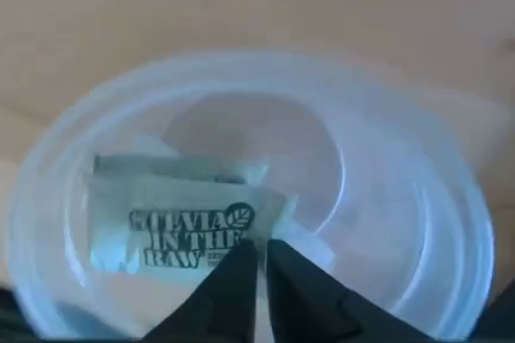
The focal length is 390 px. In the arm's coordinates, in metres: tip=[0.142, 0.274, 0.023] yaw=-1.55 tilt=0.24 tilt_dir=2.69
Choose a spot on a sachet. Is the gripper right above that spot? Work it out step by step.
Sachet: pixel (175, 231)
Where the gripper would land: (268, 219)
Offset right in the picture ≈ -0.027 m
Offset up in the picture ≈ 0.002 m
Picture right, in the arm's axes = (cos(yaw), sin(yaw)) = (cos(-1.55), sin(-1.55)) = (0.021, -1.000)
Picture up, in the arm's axes = (-sin(yaw), cos(yaw)) = (1.000, 0.021)
Move = offset right × picture right + offset up × picture up = -0.027 × (0.021, -1.000) + 0.002 × (1.000, 0.021) = (0.001, 0.027) m
New position = tip + move = (0.142, 0.274) + (0.001, 0.027) = (0.143, 0.301) m
Length of the move = √(0.001² + 0.027²) = 0.027 m
Lined up (within 0.02 m)? 0.027 ≥ 0.02, so no
